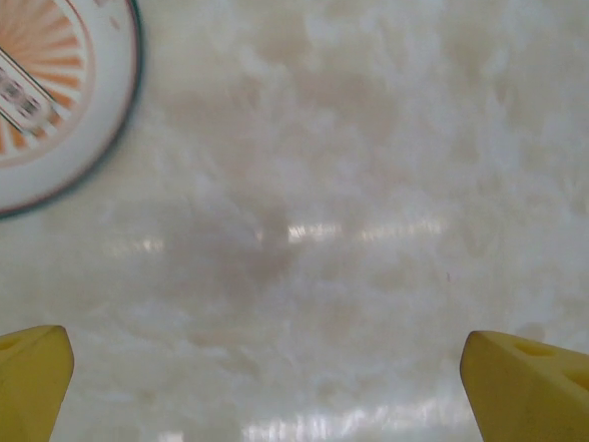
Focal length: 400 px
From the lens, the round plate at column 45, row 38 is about 24.6 cm away.
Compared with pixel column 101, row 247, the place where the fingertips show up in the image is lower.
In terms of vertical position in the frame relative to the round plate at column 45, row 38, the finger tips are further down.
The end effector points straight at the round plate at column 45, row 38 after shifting 13.9 cm to the left and 5.8 cm up.
